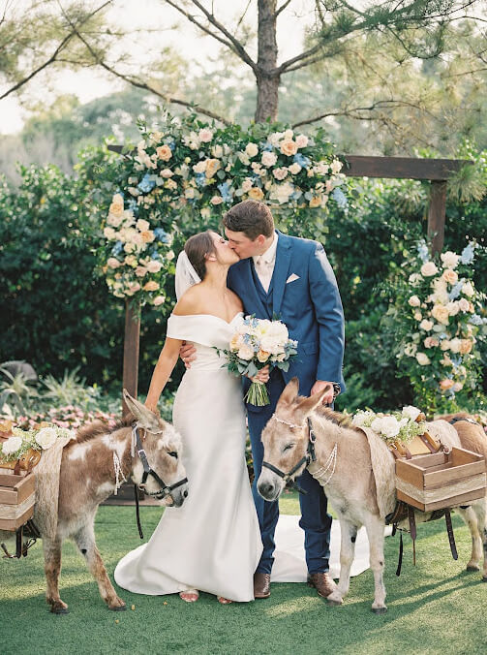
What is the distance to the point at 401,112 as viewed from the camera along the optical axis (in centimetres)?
802

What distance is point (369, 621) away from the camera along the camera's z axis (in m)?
4.27

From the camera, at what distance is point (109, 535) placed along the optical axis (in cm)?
574

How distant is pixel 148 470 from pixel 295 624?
3.78 feet

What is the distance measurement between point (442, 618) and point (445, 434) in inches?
41.3

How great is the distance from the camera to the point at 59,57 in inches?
327

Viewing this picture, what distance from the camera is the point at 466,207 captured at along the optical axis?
8.52 meters

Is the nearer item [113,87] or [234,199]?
[234,199]

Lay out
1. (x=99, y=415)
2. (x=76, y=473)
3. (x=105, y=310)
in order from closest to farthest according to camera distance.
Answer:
(x=76, y=473)
(x=99, y=415)
(x=105, y=310)

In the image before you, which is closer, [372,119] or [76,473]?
[76,473]

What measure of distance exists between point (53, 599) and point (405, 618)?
1.93m

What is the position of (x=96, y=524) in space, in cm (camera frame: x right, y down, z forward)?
(-112, 150, 600)

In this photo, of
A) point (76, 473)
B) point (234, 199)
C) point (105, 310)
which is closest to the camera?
point (76, 473)

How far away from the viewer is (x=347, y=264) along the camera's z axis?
9086 mm

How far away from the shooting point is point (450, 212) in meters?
8.60

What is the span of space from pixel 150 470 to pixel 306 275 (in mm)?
1433

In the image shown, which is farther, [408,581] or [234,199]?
[234,199]

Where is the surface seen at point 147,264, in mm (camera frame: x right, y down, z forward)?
(-768, -508, 6305)

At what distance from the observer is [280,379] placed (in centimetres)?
459

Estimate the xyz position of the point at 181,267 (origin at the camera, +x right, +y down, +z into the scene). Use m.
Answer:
(-0.37, -0.36, 4.71)

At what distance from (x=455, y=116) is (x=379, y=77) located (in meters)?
0.90

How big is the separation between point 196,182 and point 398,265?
11.8 ft

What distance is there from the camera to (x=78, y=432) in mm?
4426
